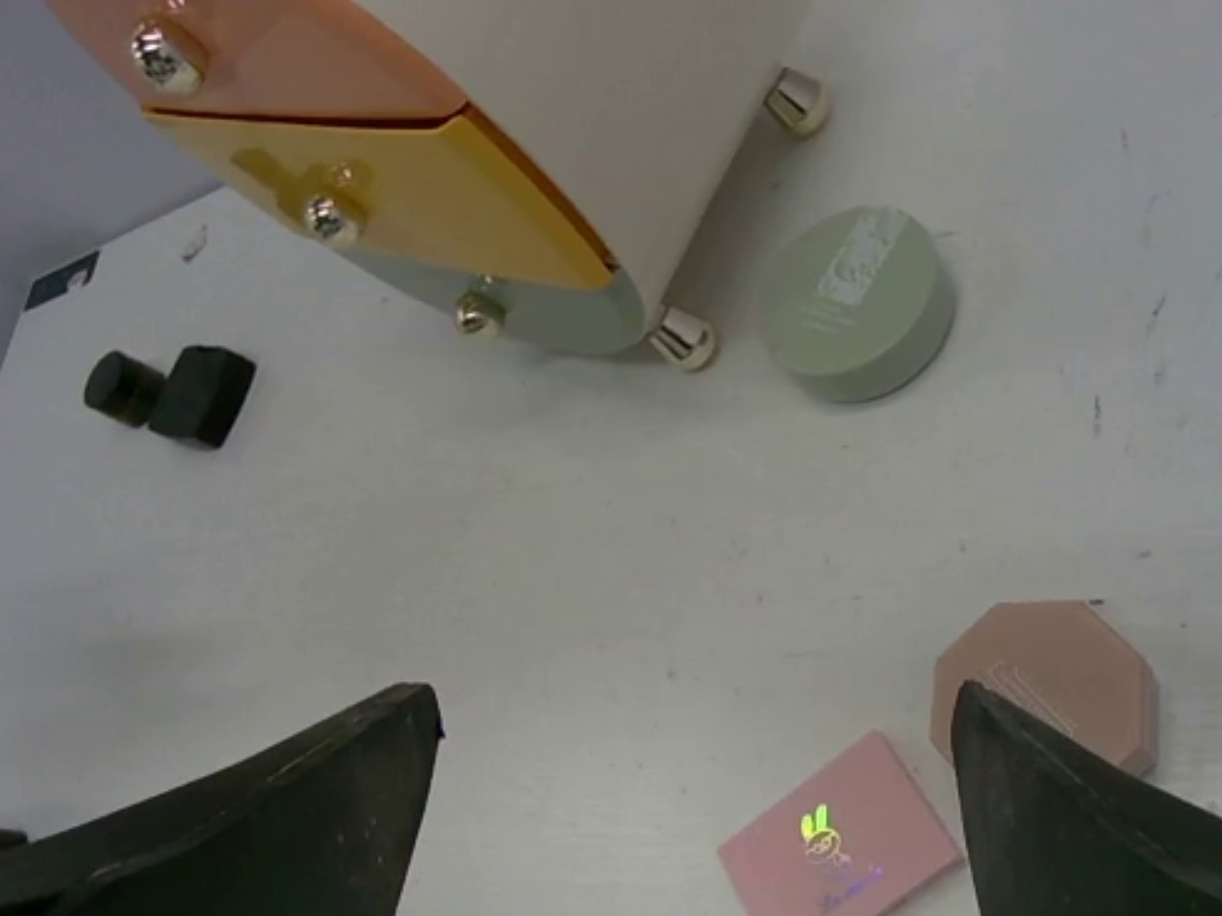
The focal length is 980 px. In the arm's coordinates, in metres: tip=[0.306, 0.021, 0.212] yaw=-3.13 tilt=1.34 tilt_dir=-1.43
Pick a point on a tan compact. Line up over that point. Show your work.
Tan compact: pixel (1051, 655)
Where the gripper would land: (1018, 879)
Gap right in the picture ≈ 0.025 m
Gap up in the picture ≈ 0.060 m
Picture right, in the arm's axes = (cos(yaw), sin(yaw)) = (cos(-3.13), sin(-3.13)) = (-1.000, -0.012)
Picture up, in the arm's axes = (-sin(yaw), cos(yaw)) = (0.012, -1.000)
Move = gap right * picture right + gap up * picture up = 0.025 * (-1.000, -0.012) + 0.060 * (0.012, -1.000) = (-0.024, -0.060) m
Goal = tip + move = (0.306, 0.021) + (-0.024, -0.060) = (0.282, -0.039) m
Distance to move = sqrt((-0.024)^2 + (-0.060)^2) = 0.065 m
Lined up before moving (within 0.02 m)? 0.065 >= 0.02, so no
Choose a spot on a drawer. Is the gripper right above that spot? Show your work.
Drawer: pixel (282, 53)
Where the gripper would land: (1018, 879)
Gap right in the picture ≈ -0.143 m
Gap up in the picture ≈ 0.225 m
Picture right, in the arm's axes = (cos(yaw), sin(yaw)) = (cos(-3.13), sin(-3.13)) = (-1.000, -0.012)
Picture up, in the arm's axes = (-sin(yaw), cos(yaw)) = (0.012, -1.000)
Move = gap right * picture right + gap up * picture up = -0.143 * (-1.000, -0.012) + 0.225 * (0.012, -1.000) = (0.146, -0.223) m
Goal = tip + move = (0.306, 0.021) + (0.146, -0.223) = (0.452, -0.202) m
Distance to move = sqrt(0.146^2 + (-0.223)^2) = 0.267 m
Lined up (within 0.02 m)? 0.267 >= 0.02, so no
